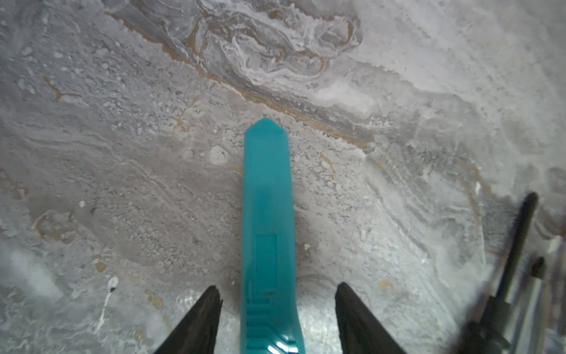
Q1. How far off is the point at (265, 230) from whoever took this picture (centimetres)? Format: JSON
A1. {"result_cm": 10.2}

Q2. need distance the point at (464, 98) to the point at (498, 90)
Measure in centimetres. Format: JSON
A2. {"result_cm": 2.3}

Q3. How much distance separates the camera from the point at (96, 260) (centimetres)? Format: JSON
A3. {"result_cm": 10.8}

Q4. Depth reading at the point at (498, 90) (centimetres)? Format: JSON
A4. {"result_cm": 12.5}

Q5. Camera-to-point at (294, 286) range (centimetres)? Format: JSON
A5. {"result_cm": 10.4}

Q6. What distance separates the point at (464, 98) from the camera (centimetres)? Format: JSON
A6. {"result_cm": 12.3}

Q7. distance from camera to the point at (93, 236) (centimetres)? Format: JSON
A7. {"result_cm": 10.8}

